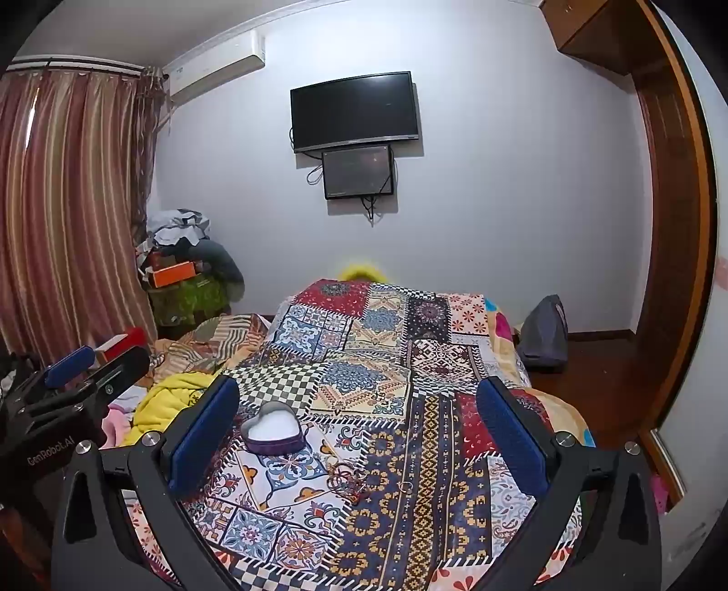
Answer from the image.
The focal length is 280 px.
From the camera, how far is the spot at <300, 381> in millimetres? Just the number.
526
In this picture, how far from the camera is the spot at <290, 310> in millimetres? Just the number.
900
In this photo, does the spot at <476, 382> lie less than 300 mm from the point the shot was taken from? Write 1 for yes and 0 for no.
0
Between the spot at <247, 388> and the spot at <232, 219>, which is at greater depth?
spot at <232, 219>
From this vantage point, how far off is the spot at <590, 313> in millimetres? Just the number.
1444
